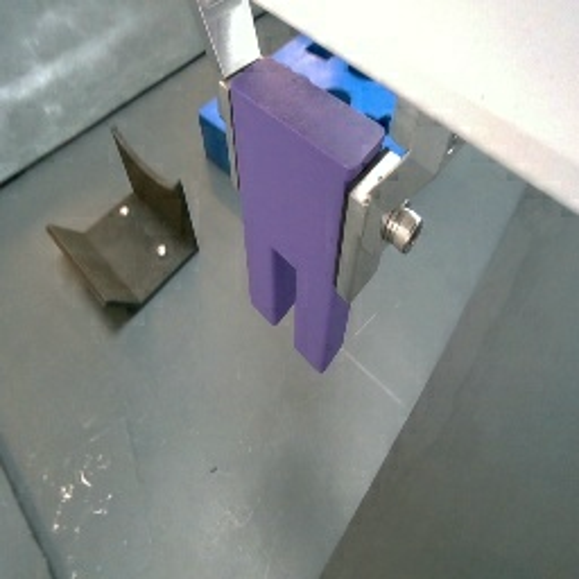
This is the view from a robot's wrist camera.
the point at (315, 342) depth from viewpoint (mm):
171
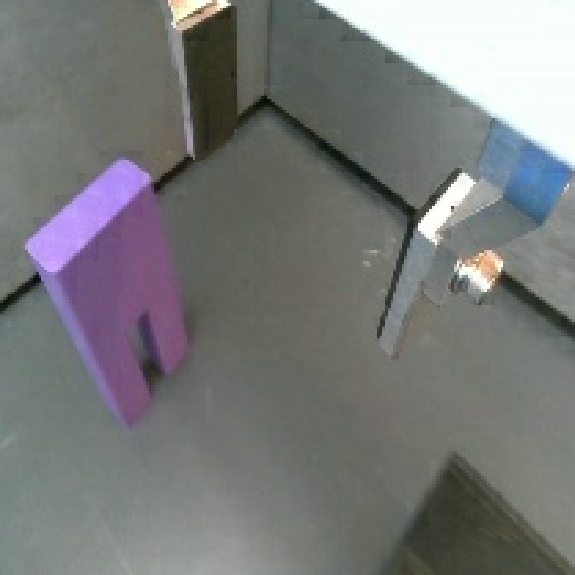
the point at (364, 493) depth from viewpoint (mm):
221
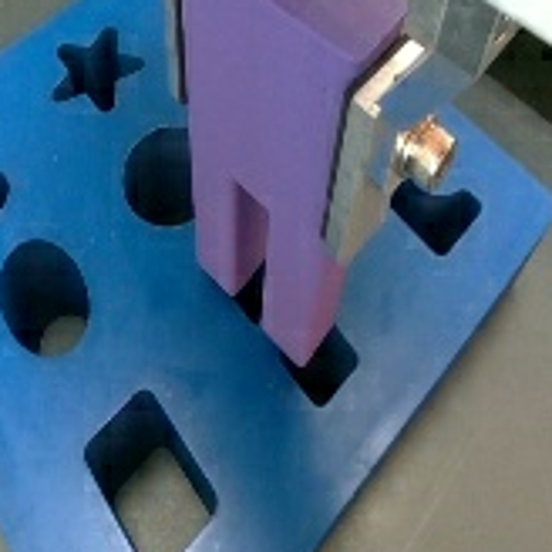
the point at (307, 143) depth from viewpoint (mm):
133
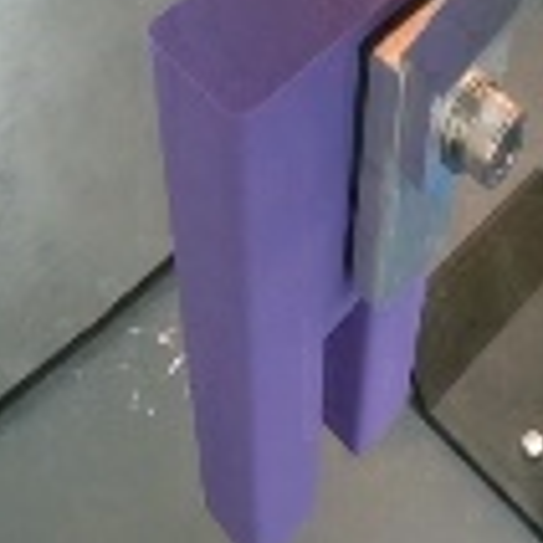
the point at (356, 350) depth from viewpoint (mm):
180
